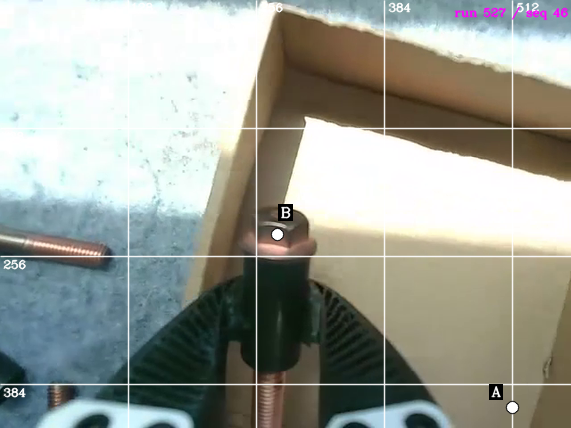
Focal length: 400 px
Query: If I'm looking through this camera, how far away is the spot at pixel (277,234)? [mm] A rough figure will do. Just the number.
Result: 99
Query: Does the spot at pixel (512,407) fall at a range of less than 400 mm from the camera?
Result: Yes
